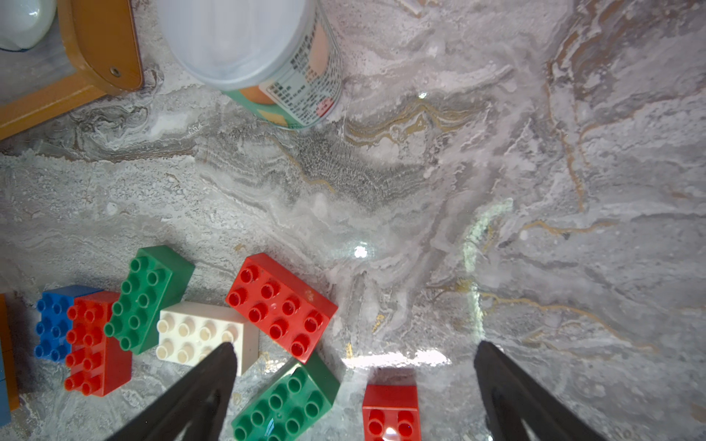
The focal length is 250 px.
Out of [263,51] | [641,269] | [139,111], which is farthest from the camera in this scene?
[139,111]

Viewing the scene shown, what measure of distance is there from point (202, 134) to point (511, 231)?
0.217m

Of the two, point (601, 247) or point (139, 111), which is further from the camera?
point (139, 111)

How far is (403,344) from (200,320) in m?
0.131

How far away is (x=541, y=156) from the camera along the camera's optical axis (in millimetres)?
140

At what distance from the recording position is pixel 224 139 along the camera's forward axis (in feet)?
0.591

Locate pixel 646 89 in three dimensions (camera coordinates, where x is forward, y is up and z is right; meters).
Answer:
(0.130, 0.062, 0.155)

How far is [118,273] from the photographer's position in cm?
19.9

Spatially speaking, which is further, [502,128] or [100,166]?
[100,166]

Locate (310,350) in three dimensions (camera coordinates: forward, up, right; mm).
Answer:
(147, -74, -25)

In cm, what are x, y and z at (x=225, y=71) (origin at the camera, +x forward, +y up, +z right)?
(10.1, 5.5, -5.2)

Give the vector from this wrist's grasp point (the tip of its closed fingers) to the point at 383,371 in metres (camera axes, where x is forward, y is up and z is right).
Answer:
(0.062, -0.041, 0.019)

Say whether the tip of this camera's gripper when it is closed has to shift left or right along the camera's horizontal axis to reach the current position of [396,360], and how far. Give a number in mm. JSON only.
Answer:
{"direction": "right", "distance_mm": 27}

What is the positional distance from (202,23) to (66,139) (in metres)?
0.213

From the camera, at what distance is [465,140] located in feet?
0.486

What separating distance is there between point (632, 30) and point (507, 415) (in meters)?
0.189

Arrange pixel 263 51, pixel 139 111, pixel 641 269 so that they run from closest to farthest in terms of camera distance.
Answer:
pixel 263 51 → pixel 641 269 → pixel 139 111

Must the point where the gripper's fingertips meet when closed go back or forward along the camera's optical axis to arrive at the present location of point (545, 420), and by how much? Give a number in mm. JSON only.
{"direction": "back", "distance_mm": 33}

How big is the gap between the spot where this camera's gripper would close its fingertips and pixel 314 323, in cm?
5.7

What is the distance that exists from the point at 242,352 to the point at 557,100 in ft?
0.765

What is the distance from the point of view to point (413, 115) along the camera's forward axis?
0.154 metres

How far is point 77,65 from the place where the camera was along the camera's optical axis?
15.7cm

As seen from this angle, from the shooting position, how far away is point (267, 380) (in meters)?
0.174

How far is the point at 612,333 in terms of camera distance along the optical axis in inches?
5.24

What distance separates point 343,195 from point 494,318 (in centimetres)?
11.3

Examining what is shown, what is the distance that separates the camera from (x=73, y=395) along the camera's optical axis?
20.8 cm

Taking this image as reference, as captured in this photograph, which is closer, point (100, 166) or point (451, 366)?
point (451, 366)
